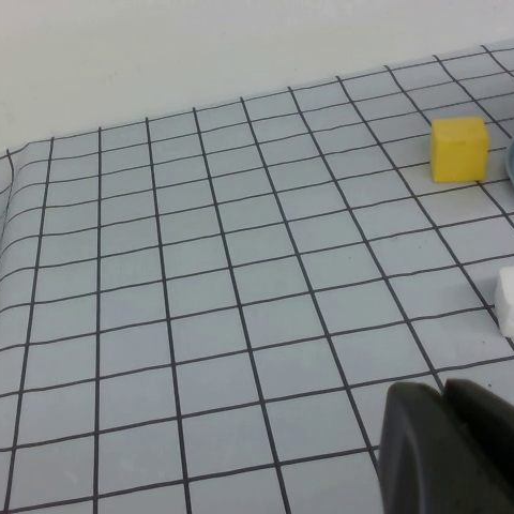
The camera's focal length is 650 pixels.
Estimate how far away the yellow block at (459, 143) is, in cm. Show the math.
Physical size ≈ 5.1 cm
Edge pixels: (459, 118), (459, 180)
Size in pixels = 180 - 118 = 62 px
Depth = focal length * physical size / size in pixels = 650 * 5.1 / 62 = 53.5 cm
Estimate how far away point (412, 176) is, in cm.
55.4
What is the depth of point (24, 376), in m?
0.448
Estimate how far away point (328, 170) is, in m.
0.583
